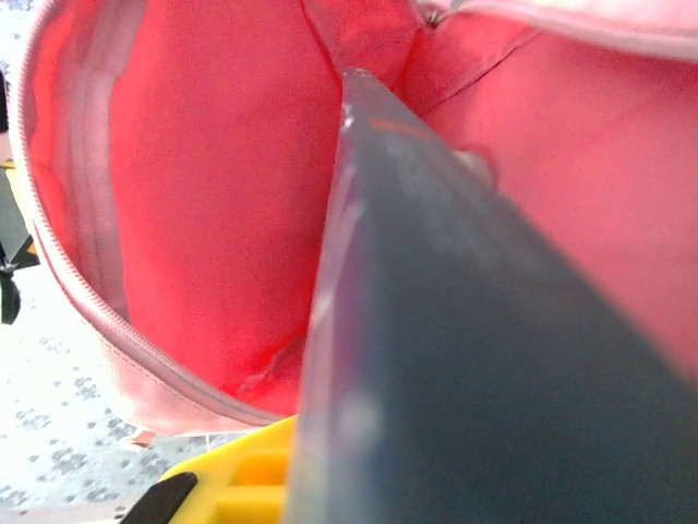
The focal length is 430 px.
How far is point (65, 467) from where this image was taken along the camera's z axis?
0.648 m

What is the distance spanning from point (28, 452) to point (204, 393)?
66.8 centimetres

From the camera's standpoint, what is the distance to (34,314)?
642mm

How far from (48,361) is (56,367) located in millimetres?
14

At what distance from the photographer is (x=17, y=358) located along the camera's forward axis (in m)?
0.627

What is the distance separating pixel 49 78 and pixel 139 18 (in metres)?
0.048

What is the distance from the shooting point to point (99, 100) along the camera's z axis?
0.175 meters

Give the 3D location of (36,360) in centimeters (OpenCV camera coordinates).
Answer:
(-47.7, 15.1, 63.9)

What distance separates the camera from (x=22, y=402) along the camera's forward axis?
62.7 centimetres

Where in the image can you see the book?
[469,349]

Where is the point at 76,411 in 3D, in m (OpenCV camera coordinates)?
(-0.430, 0.235, 0.661)

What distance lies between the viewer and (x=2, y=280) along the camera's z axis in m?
0.214

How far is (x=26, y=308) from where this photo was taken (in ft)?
2.088

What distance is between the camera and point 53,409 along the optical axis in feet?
2.120
